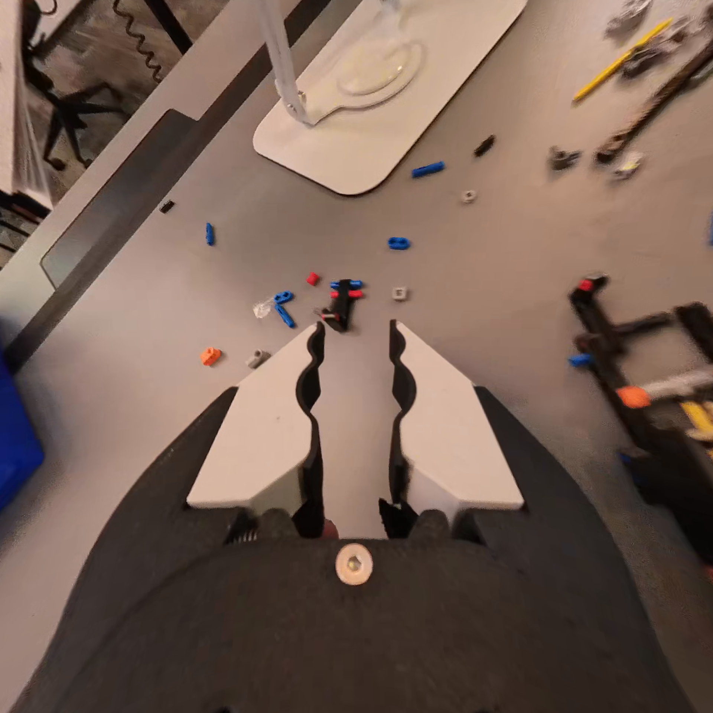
**How far is the spot at pixel <381, 184> from where the picture was taken? Measure in inches. Digits only.**
9.4

**From this vantage point, how far off is the half-built lego chassis seen at <652, 389>? Measure in inches. Digits only.**
5.2

**Could you estimate how far the grey bench seen at <482, 247> is from the camera? Measure in inches. Digits only.**
7.8

**i need the depth for the spot at pixel <231, 460>
Measure in inches. Digits only.**
2.8

